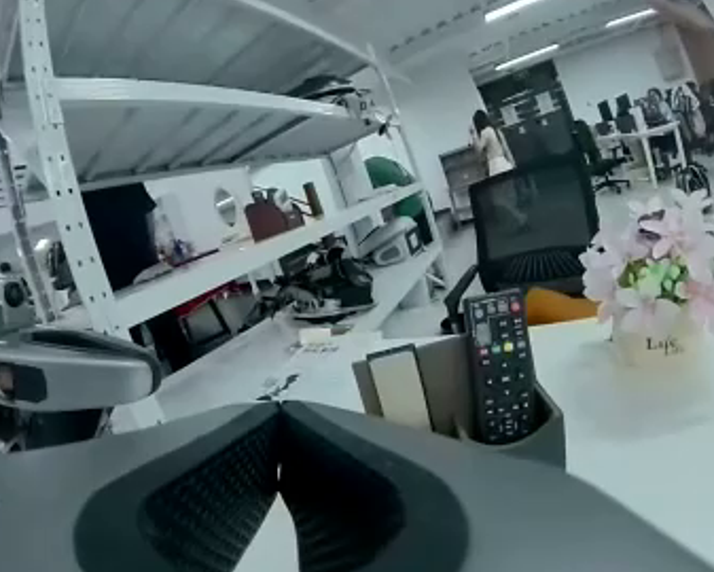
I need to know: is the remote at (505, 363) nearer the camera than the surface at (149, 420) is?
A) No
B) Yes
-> B
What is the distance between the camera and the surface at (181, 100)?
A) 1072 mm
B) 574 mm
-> B
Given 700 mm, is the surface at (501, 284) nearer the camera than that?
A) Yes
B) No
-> B
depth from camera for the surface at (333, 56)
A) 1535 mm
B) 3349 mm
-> A
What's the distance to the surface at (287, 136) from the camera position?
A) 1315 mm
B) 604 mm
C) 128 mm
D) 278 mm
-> A
